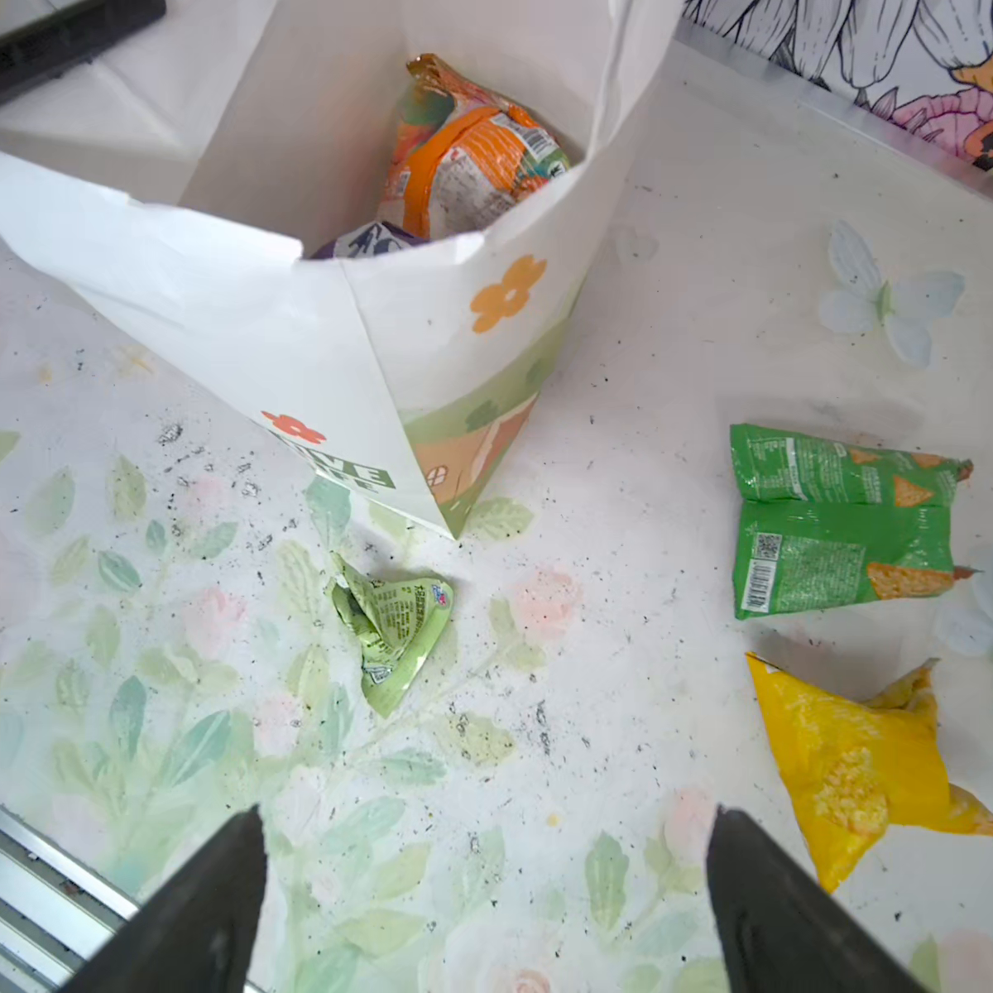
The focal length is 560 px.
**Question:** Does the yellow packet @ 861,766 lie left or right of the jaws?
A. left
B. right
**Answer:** B. right

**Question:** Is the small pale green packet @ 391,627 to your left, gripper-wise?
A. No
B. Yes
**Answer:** B. Yes

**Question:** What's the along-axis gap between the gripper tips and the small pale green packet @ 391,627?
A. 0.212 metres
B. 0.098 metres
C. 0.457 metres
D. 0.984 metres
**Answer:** A. 0.212 metres

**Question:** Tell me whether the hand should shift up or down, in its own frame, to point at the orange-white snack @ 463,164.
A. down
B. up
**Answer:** B. up

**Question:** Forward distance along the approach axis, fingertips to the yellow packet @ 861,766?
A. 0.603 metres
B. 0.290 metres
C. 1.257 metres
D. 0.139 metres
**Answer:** D. 0.139 metres

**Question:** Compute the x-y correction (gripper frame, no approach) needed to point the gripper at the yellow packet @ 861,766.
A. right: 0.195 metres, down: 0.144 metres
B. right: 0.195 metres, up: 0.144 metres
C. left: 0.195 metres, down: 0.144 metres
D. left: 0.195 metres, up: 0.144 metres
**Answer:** A. right: 0.195 metres, down: 0.144 metres

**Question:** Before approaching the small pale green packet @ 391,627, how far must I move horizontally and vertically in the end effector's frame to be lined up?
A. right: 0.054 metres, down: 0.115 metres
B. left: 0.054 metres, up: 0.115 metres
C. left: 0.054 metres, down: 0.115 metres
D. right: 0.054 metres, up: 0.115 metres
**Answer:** C. left: 0.054 metres, down: 0.115 metres

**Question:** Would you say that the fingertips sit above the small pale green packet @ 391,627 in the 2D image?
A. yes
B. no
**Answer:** B. no

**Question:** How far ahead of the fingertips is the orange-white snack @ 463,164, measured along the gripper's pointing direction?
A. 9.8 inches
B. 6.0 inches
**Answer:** A. 9.8 inches

